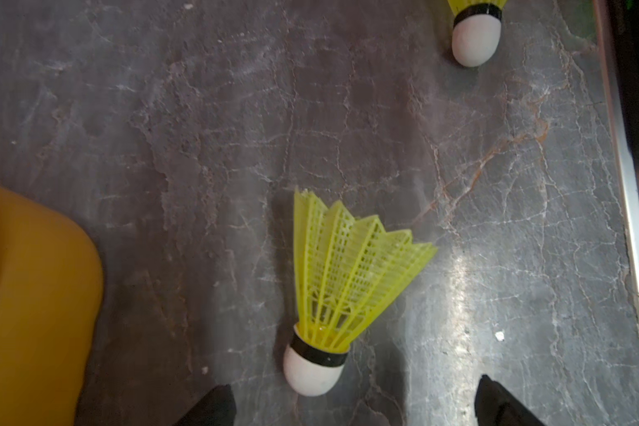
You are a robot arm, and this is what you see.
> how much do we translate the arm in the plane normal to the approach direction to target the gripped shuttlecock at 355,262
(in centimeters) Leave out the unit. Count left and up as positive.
(0.0, 3.7)
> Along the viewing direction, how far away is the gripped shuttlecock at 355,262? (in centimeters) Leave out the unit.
9.8
